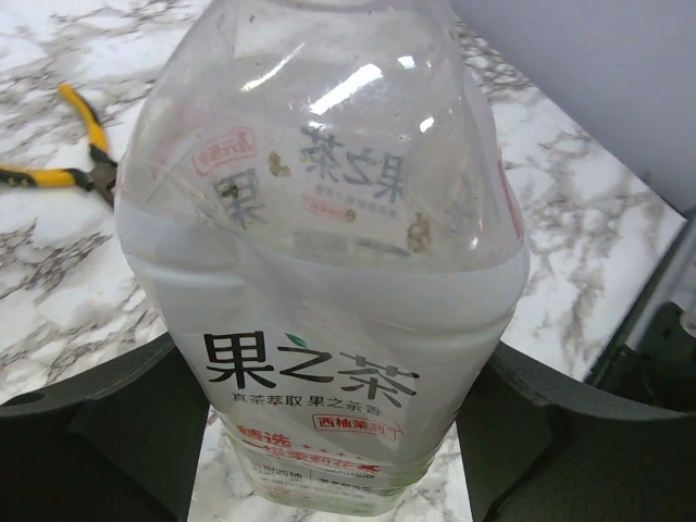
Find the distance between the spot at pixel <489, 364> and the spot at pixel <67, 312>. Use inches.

13.1 in

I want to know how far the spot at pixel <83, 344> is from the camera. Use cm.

About 31.3 cm from the camera.

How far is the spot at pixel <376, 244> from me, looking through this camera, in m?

It's roughly 0.066 m from the lens.

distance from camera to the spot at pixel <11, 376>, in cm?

29.3 cm or so.

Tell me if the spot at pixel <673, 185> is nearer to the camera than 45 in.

yep

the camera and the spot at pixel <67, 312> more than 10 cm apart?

yep

